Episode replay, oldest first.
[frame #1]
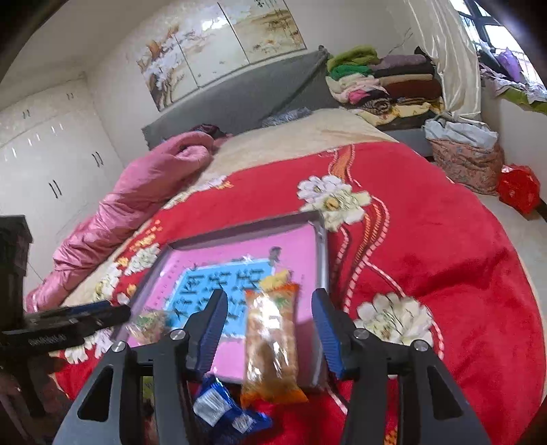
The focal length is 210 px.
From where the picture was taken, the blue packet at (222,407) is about 116 millimeters away.
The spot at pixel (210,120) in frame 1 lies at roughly 1827 millimeters from the camera.
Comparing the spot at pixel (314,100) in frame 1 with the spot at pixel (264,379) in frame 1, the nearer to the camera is the spot at pixel (264,379) in frame 1.
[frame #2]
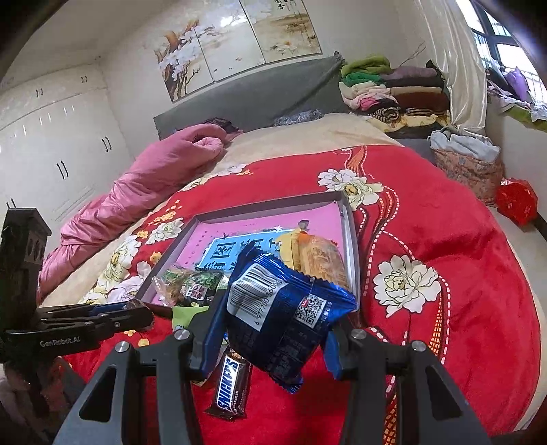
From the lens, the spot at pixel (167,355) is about 62 millimeters away.
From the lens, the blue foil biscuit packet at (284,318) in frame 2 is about 89 millimeters away.
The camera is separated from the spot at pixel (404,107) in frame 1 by 1041 millimeters.
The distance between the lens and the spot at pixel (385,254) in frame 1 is 204 millimeters.
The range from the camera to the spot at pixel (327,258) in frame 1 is 209 millimeters.
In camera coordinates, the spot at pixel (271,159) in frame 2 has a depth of 688 millimeters.
